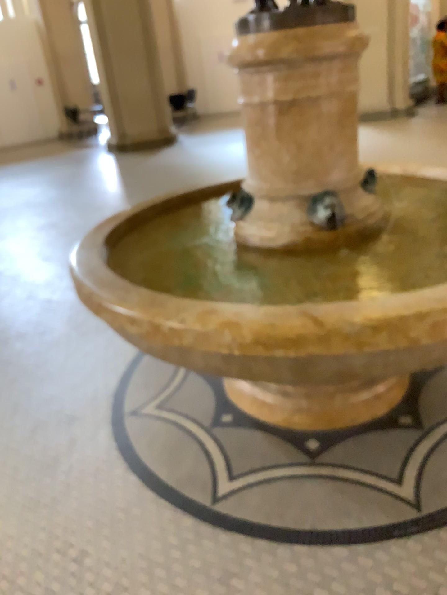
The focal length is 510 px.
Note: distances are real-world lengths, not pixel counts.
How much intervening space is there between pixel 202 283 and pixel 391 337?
3.23 feet

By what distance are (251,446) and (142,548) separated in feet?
1.94

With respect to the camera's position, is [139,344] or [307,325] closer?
[307,325]

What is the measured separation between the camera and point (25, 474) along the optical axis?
2.09 m

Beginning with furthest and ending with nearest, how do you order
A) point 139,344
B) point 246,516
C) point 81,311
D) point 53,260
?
point 53,260 → point 81,311 → point 246,516 → point 139,344

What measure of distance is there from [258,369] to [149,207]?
1434mm

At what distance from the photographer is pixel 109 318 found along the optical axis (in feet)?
5.25

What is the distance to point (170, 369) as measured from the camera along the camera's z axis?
2684mm

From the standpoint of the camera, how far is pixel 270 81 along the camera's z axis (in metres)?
1.78

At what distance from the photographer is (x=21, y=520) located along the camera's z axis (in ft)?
6.12

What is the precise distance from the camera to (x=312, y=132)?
183 cm

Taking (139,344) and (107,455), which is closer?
(139,344)

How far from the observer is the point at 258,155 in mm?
1940

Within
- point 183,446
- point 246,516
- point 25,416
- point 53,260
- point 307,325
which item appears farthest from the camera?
point 53,260

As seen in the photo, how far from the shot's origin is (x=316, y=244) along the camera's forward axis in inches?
75.6

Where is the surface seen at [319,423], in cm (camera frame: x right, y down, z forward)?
(39, 53, 211)

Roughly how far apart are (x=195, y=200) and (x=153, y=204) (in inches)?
11.2

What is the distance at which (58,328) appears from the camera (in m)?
3.31

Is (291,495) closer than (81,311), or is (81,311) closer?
(291,495)

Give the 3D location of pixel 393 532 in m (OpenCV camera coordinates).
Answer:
(0.54, 0.76, 1.63)

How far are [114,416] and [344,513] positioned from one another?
114 cm

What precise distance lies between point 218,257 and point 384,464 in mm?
1081

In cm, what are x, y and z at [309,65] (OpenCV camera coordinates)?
(29, -78, 172)
